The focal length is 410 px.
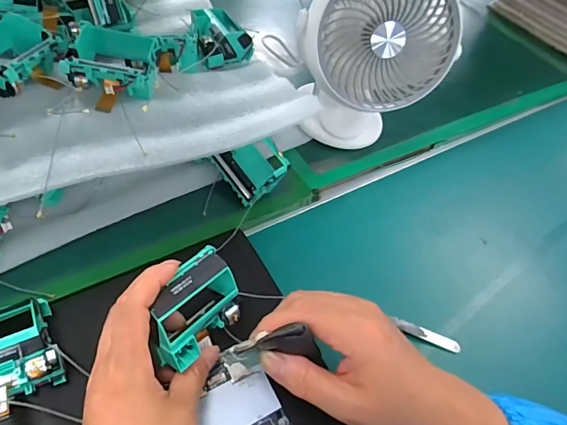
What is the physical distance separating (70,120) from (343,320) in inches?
9.95

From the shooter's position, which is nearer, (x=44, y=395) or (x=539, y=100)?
(x=44, y=395)

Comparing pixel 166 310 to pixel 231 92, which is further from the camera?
pixel 231 92

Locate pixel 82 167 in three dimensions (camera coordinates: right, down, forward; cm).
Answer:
(-14.6, -3.3, 29.0)

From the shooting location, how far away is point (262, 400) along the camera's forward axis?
309 mm

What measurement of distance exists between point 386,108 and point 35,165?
309 millimetres

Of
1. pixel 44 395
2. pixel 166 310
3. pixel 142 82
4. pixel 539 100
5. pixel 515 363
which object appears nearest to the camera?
pixel 166 310

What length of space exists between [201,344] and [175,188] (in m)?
0.16

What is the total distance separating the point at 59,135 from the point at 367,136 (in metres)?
0.33

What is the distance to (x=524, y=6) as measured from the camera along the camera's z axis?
30.45 inches

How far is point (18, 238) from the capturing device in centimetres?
32.8

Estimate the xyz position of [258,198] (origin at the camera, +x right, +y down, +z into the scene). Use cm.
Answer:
(-2.5, -1.4, 40.3)

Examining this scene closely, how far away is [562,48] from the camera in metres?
0.77

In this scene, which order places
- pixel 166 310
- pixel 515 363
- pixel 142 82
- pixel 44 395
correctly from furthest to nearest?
pixel 515 363, pixel 142 82, pixel 44 395, pixel 166 310

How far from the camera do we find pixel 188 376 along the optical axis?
0.903ft

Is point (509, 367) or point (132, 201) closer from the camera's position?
point (132, 201)

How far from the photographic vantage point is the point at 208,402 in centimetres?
29.9

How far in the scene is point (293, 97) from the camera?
378 mm

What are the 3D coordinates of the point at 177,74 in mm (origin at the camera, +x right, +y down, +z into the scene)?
(-104, -136, 394)

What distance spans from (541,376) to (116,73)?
67.8cm

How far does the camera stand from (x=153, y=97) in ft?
1.17

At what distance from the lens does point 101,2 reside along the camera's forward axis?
0.40 m

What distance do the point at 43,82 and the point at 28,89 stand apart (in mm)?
13
